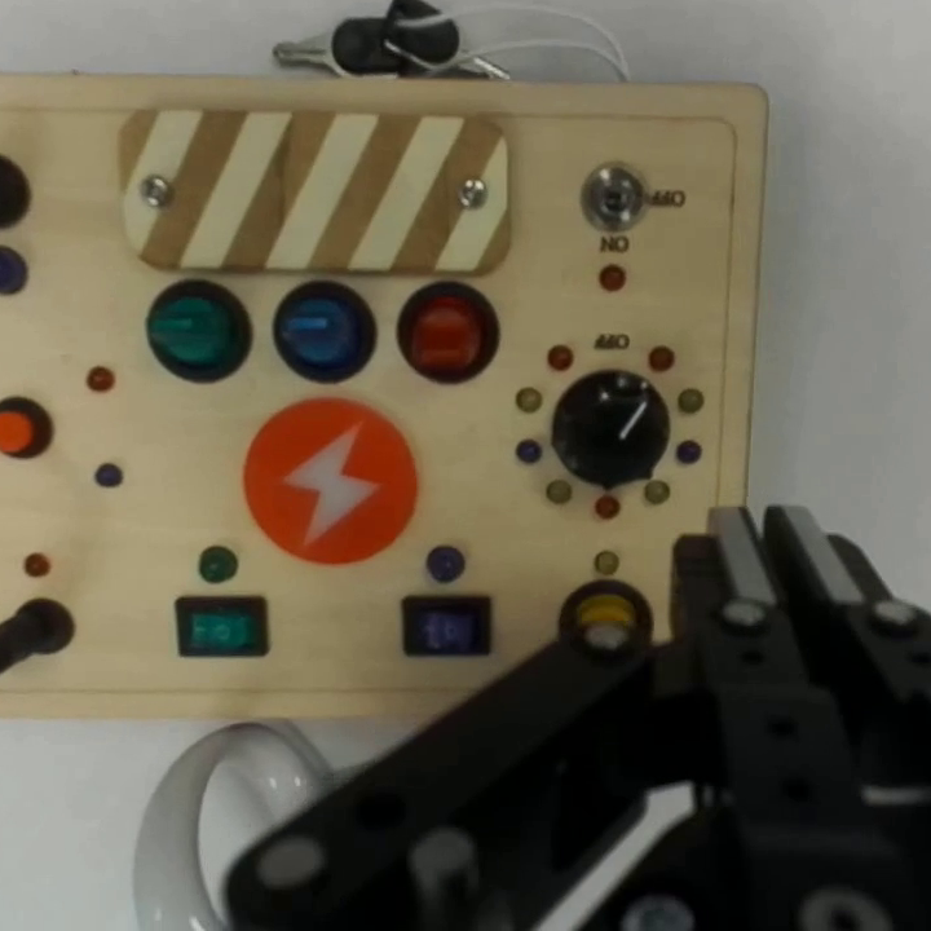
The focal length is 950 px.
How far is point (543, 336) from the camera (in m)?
0.21
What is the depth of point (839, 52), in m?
0.23
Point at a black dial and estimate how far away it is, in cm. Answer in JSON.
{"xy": [612, 429], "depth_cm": 20.6}
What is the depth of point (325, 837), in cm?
8.7
